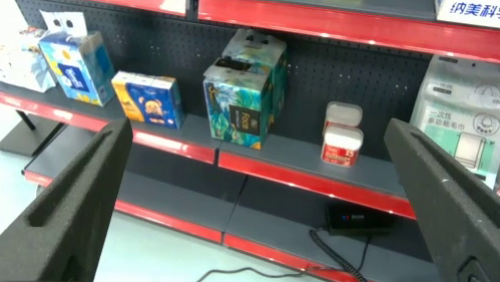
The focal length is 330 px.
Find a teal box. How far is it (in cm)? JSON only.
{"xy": [77, 56], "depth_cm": 80.3}
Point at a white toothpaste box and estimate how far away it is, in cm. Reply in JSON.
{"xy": [475, 1], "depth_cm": 42.1}
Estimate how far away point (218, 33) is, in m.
0.886
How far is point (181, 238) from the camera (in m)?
1.200
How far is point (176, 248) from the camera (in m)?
1.179
